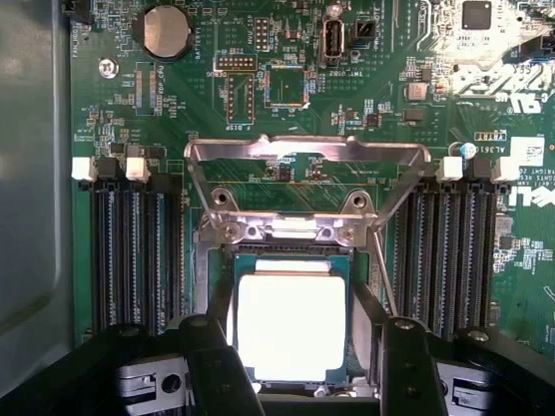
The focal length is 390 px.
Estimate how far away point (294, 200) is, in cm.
15.9
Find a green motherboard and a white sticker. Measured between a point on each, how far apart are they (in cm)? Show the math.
Green motherboard: at (432, 69), depth ≈ 15.3 cm
White sticker: at (528, 149), depth ≈ 15.4 cm
Offset across the image ≈ 5.0 cm
Depth offset = 15.4 - 15.3 = 0.1 cm
Straight-line distance = sqrt(offset across the image^2 + depth offset^2) = sqrt(5.0^2 + 0.1^2) = 5.0 cm
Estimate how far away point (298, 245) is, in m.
0.154
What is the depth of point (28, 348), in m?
0.140
